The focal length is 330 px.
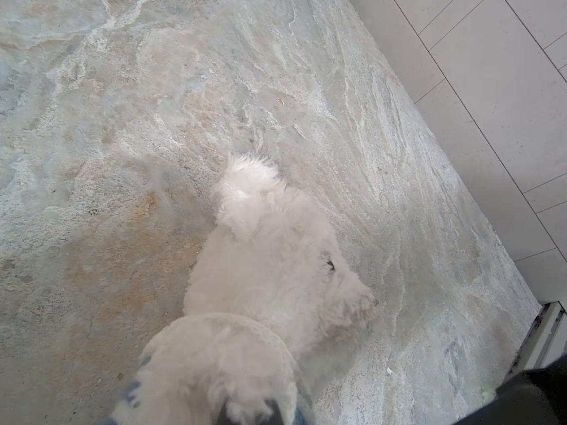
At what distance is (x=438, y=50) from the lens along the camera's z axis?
0.653 m

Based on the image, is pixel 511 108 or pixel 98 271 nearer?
pixel 98 271

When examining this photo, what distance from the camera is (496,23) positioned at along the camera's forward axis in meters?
0.589

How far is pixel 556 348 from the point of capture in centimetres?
53.5

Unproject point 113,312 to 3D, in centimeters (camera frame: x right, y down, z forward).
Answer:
(-11.5, 6.3, 20.6)

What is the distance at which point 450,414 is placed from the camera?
1.152ft

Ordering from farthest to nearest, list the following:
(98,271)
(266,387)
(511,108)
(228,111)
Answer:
1. (511,108)
2. (228,111)
3. (98,271)
4. (266,387)

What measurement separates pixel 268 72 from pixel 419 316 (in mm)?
328

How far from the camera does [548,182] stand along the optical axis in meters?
0.586

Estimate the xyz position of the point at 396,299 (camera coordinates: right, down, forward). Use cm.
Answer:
(12.2, 9.1, 37.7)

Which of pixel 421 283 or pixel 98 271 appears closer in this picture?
pixel 98 271

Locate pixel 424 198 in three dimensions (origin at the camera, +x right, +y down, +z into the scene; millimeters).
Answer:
(203, -18, 507)

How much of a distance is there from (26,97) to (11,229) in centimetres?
10.1

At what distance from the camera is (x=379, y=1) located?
2.312 feet

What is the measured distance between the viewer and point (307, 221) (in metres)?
0.191

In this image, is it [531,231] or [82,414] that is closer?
[82,414]

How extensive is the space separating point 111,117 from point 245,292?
197 mm

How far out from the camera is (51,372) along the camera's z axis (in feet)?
0.572

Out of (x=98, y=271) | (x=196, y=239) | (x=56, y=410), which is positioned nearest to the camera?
(x=56, y=410)

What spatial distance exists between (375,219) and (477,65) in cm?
38.9

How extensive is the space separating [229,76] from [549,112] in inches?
20.28

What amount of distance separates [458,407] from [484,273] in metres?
0.218

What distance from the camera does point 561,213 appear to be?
0.583 meters
